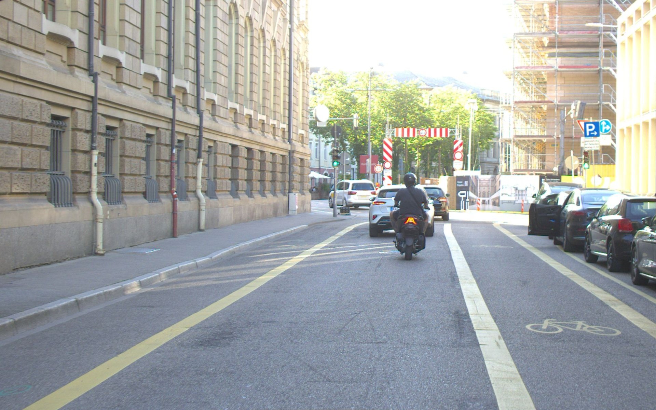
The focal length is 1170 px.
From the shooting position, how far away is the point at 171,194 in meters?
28.8

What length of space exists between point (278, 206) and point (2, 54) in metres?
30.5

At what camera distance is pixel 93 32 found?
22261mm

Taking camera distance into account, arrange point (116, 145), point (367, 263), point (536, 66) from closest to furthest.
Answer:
1. point (367, 263)
2. point (116, 145)
3. point (536, 66)

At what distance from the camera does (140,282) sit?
17.6 meters

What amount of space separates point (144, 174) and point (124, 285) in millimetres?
9647

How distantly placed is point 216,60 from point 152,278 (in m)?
18.9

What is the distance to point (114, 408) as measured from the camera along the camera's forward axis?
787cm

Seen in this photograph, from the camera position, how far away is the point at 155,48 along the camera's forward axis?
28.7m

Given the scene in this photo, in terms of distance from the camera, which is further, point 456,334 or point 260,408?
point 456,334

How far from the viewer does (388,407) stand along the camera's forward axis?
7.87 metres

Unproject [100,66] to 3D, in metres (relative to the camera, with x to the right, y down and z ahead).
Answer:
(-4.32, -2.56, 22.46)

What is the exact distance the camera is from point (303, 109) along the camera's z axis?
54.8m

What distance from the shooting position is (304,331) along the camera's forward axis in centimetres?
1191

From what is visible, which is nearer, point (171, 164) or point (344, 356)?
point (344, 356)

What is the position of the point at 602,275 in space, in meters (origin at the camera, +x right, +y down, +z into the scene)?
(4.80, 1.29, 20.34)

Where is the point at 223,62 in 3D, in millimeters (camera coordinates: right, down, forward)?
(-3186, -4290, 36560)

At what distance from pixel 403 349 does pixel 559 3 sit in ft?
201

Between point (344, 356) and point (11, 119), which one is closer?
point (344, 356)

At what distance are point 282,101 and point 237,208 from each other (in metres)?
13.1

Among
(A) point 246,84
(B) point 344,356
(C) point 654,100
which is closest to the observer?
(B) point 344,356

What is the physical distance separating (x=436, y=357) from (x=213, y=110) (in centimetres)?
2583

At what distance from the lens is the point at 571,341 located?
11.5m
